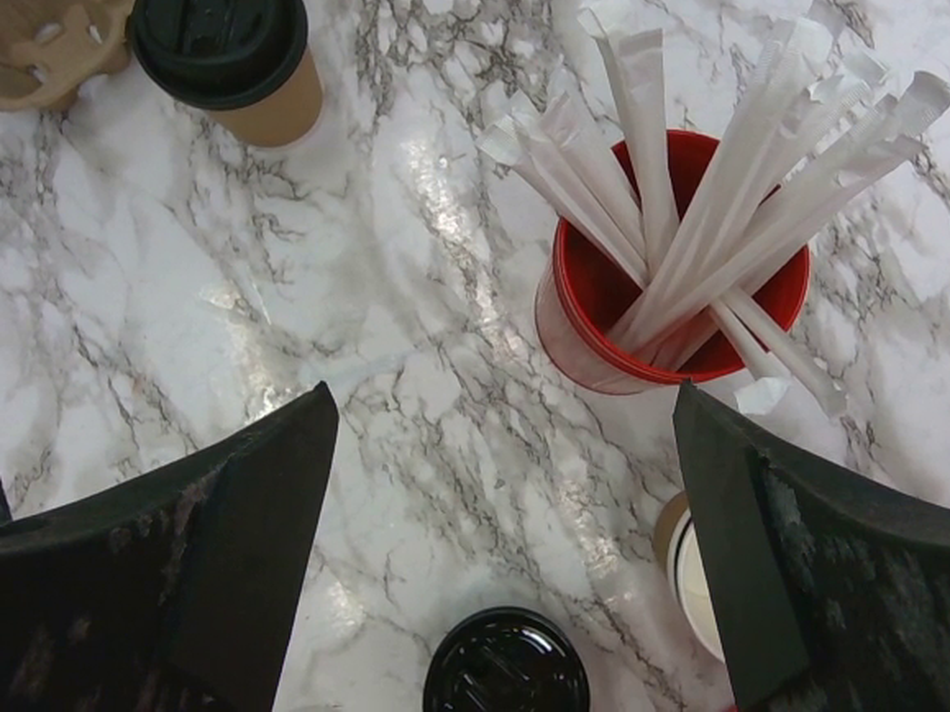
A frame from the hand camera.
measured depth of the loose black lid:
34.9 cm
